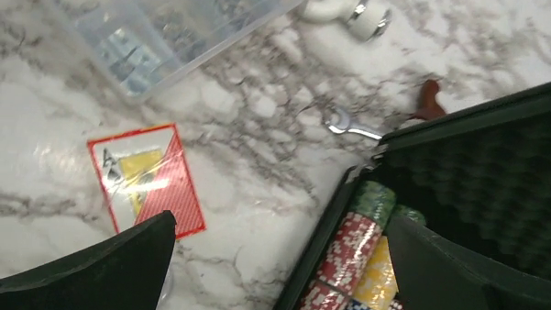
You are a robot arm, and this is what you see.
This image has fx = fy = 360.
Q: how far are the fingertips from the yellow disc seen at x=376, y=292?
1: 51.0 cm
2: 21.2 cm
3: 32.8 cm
2
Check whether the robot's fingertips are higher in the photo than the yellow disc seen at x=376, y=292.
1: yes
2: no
1
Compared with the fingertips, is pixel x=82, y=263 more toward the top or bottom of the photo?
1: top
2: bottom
2
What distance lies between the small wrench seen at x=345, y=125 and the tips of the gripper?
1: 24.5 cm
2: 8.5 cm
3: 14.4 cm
1
